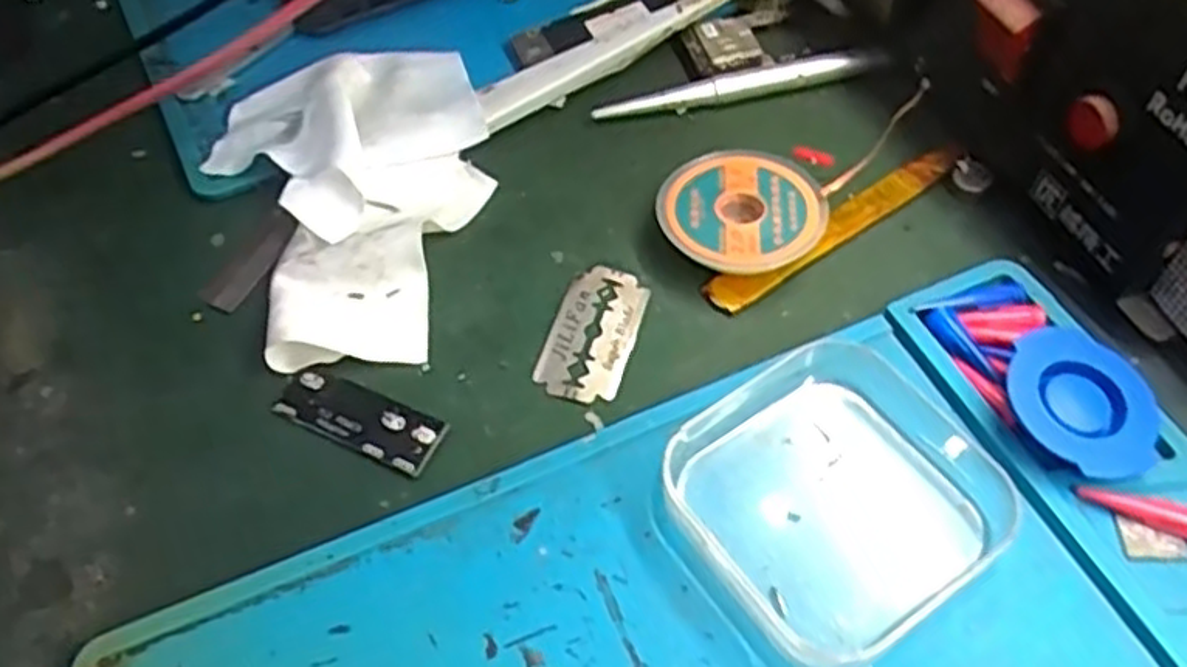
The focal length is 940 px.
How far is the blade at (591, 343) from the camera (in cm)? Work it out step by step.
Opposite edges: (618, 269), (570, 400)
Real size ≈ 3.7 cm
Size in the image = √((618 − 570)² + (400 − 269)²) = 140 px
Distance from the camera = focal length × real size / size in the image = 940 × 3.7 / 140 = 24.8 cm
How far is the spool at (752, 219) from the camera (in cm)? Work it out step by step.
Opposite edges: (654, 212), (829, 212)
Real size ≈ 4.9 cm
Size in the image = 829 − 654 = 175 px
Distance from the camera = focal length × real size / size in the image = 940 × 4.9 / 175 = 26.3 cm
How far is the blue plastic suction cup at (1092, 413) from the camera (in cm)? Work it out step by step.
Opposite edges: (1011, 357), (1159, 456)
Real size ≈ 4.1 cm
Size in the image = √((1159 − 1011)² + (456 − 357)²) = 178 px
Distance from the camera = focal length × real size / size in the image = 940 × 4.1 / 178 = 21.7 cm
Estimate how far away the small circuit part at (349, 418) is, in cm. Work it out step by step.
Opposite edges: (283, 387), (433, 454)
Real size ≈ 4.1 cm
Size in the image = √((433 − 283)² + (454 − 387)²) = 164 px
Distance from the camera = focal length × real size / size in the image = 940 × 4.1 / 164 = 23.5 cm
